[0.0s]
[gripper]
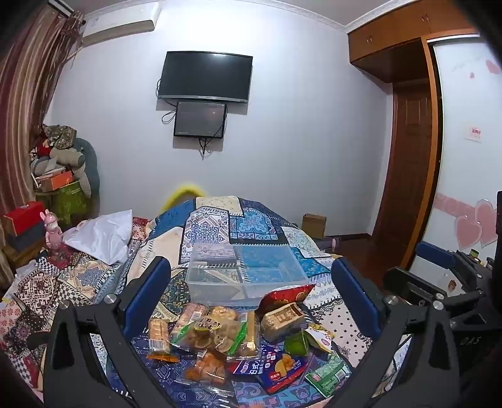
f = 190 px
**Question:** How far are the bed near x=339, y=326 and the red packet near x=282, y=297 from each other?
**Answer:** 0.15 m.

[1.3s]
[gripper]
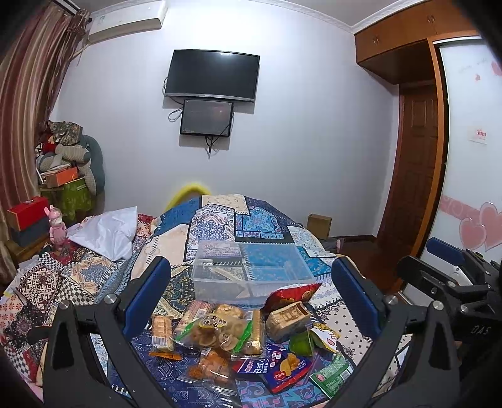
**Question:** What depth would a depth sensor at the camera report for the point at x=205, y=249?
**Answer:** 0.55 m.

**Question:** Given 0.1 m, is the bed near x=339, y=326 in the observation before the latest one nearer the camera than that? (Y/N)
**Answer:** N.

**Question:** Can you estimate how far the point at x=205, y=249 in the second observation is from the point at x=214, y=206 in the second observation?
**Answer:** 0.26 m.

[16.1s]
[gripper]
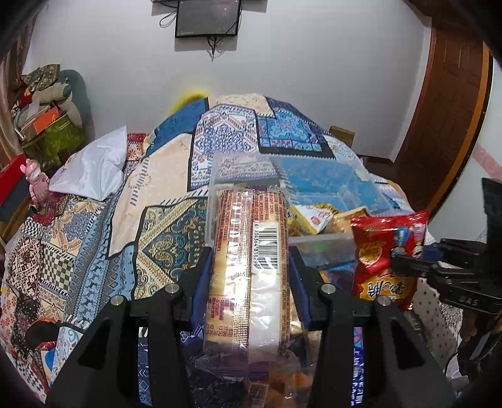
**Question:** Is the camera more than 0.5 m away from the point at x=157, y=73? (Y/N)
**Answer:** Y.

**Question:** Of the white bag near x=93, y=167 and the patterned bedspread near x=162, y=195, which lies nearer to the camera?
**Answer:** The patterned bedspread.

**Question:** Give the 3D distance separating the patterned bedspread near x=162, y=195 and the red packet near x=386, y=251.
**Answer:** 0.34 m.

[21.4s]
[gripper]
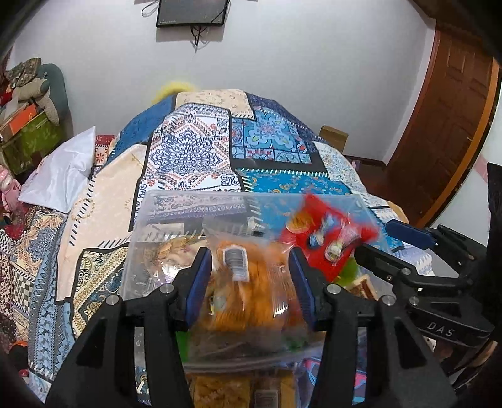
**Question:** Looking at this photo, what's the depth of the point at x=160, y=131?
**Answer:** 0.34 m.

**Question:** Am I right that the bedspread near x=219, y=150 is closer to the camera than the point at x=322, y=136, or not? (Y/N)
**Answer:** Y.

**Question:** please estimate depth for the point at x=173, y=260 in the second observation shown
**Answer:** 0.50 m.

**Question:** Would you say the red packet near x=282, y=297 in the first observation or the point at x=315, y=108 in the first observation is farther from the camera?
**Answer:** The point at x=315, y=108 in the first observation.

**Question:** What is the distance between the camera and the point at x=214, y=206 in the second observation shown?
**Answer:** 0.77 m.

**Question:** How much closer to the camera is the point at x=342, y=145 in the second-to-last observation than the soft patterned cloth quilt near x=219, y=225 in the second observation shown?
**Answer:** 0.13 m.

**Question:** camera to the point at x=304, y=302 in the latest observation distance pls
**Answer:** 0.08 m.

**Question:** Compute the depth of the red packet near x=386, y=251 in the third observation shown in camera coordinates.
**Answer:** 0.15 m.

